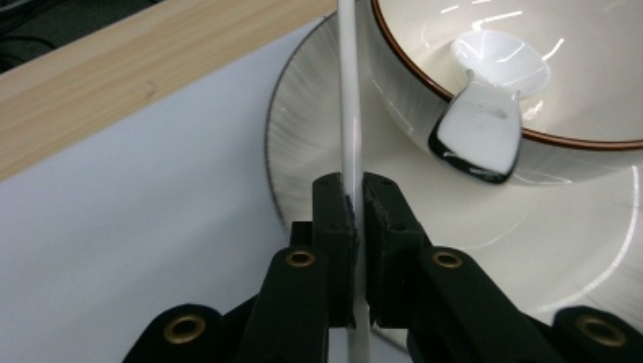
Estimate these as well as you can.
Which is further into the scene, the surface at (x=217, y=189) or the white ceramic spoon near (x=484, y=132)? Use a full sentence.
Comparing the white ceramic spoon near (x=484, y=132) and the surface at (x=217, y=189), the more distant object is the surface at (x=217, y=189).
Which of the surface at (x=451, y=254) and the surface at (x=116, y=100) is at the front, depth-wise? Use a full sentence.
Measured from the camera, the closer of the surface at (x=451, y=254) and the surface at (x=116, y=100) is the surface at (x=451, y=254).
Find the distance between the surface at (x=419, y=173) and the camera. Roughly is fine. Use a full sentence.
The photo places the surface at (x=419, y=173) at a depth of 0.16 m.
From this vantage point, how far off is the surface at (x=118, y=256)? Roughly is fine. Use a full sentence.
The distance from the camera to the surface at (x=118, y=256) is 0.15 m.
How far from the camera would you say the surface at (x=96, y=352) is? Roughly is fine. Use a full sentence.
The camera's distance to the surface at (x=96, y=352) comes out to 0.14 m.
I want to know how far the surface at (x=215, y=168) is from the camera. Roughly is fine. Use a full sentence.
The camera sees the surface at (x=215, y=168) at a depth of 0.17 m.
